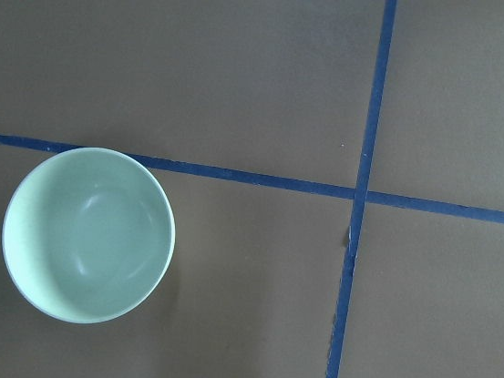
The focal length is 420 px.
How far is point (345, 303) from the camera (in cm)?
36.8
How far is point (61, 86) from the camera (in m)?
0.394
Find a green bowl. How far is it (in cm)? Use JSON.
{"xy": [89, 234], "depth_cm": 37.6}
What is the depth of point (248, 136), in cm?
38.1
